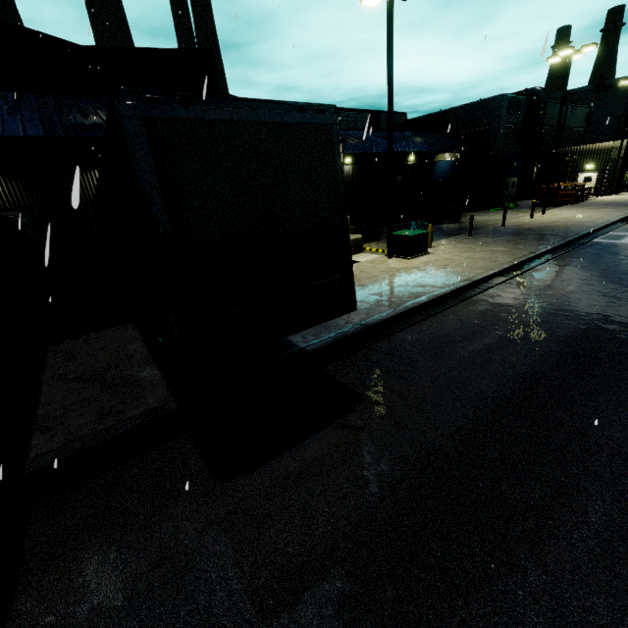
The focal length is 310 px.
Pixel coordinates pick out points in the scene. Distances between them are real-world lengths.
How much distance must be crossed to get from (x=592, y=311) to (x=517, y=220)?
55.1 feet

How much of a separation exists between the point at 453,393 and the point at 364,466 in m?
2.32

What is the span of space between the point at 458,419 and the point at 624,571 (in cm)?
228

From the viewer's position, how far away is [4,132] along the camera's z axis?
8.94m

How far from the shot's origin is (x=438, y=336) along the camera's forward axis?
7734 millimetres

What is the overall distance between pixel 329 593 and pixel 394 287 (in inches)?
346

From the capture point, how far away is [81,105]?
1266 centimetres

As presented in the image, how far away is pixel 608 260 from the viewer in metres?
12.3

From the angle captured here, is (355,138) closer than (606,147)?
Yes

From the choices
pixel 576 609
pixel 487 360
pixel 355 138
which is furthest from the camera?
pixel 355 138

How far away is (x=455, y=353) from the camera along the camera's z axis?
6.90 m

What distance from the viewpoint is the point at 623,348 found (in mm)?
6496

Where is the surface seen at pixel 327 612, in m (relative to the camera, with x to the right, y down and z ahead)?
(0.12, 2.77, 2.91)

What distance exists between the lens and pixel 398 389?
5.91 m

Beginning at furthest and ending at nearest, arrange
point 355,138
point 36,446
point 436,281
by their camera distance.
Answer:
point 355,138
point 436,281
point 36,446

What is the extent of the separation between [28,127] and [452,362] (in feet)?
45.4

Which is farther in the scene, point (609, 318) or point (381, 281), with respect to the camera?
point (381, 281)

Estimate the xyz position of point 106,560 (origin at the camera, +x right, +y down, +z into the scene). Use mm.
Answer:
(-2318, 2757, 3508)

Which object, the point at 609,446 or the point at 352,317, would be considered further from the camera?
the point at 352,317

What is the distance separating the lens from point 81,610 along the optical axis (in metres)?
3.09

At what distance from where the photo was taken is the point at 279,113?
372cm

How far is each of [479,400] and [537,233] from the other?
1621cm

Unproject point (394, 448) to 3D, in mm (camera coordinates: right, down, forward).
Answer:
(1188, 1981, 4609)
